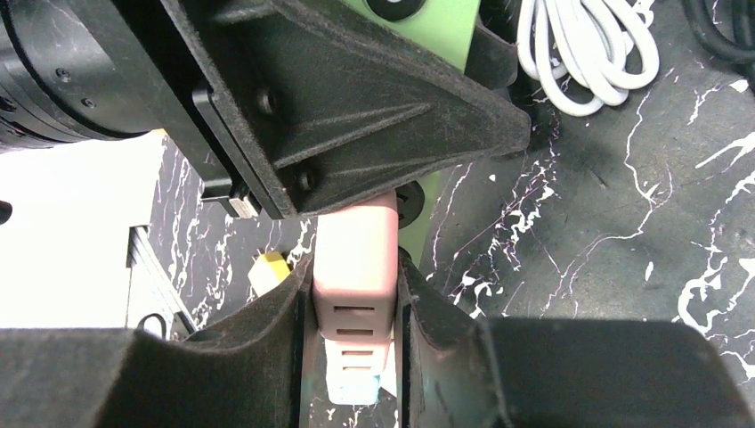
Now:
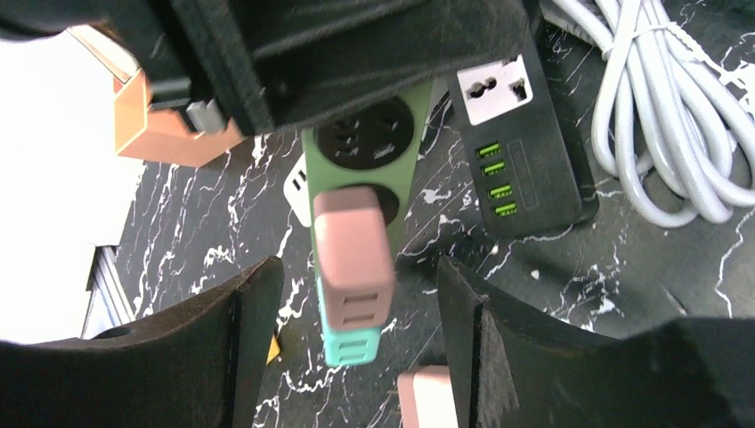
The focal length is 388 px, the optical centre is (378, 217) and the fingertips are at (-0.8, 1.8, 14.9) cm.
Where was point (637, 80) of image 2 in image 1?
[549, 4]
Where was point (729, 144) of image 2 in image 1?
[624, 45]
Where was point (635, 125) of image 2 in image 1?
[550, 40]
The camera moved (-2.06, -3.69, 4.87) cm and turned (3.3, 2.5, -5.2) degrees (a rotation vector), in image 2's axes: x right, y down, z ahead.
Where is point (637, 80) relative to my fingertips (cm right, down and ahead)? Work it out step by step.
In image 1: (549, 4)
Lens distortion: small
With the camera's turn undone = (549, 4) rotated by (-3.3, -2.5, 5.2) degrees = (541, 50)
Shift in x = 541 - 637 = -96 px
Pixels from centre = 541 - 378 = 163 px
Depth = (focal length · move right - pixels from centre · move ahead) / shift = (388 · (-2.06) - 163 · 4.87) / (-96) = (-799.28 - 793.81) / (-96) = -1593.09 / (-96) = 16.6 cm
Right of the camera ≈ 11.3 cm
Down from the camera ≈ -6.0 cm
From the fingertips = (right, down, depth) - fingertips = (11.3, -6.0, 16.6) - (-0.8, 1.8, 14.9) = (12.1, -7.8, 1.7) cm
Is that point where the fingertips would close? no
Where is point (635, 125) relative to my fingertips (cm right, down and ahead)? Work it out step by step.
In image 1: (550, 40)
Lens distortion: small
With the camera's turn undone = (550, 40) rotated by (-3.3, -2.5, 5.2) degrees = (540, 84)
Shift in x = 540 - 635 = -95 px
Pixels from centre = 540 - 378 = 162 px
Depth = (focal length · move right - pixels from centre · move ahead) / shift = (388 · (-2.06) - 162 · 4.87) / (-95) = (-799.28 - 788.94) / (-95) = -1588.22 / (-95) = 16.7 cm
Right of the camera = (x - centre x) · depth / focal length = (635 - 378) · 16.7 / 388 = 11.1 cm
Down from the camera = (y - centre y) · depth / focal length = (125 - 217) · 16.7 / 388 = -4.0 cm
From the fingertips = (right, down, depth) - fingertips = (11.1, -4.0, 16.7) - (-0.8, 1.8, 14.9) = (11.9, -5.8, 1.8) cm
Is that point where the fingertips would close? no
